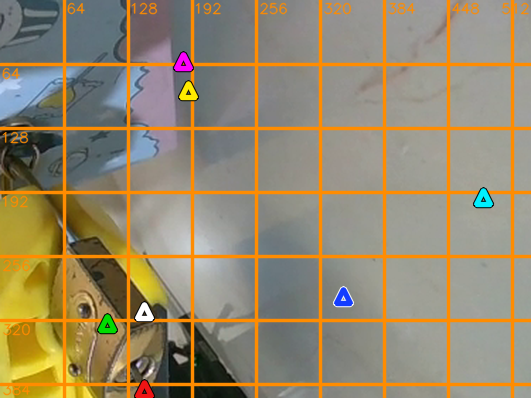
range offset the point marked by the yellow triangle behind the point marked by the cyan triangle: 12 centimetres
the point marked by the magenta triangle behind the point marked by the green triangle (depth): 8 centimetres
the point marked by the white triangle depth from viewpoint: 10 centimetres
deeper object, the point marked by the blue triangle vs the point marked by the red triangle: the point marked by the blue triangle
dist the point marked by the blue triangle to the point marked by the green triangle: 6 centimetres
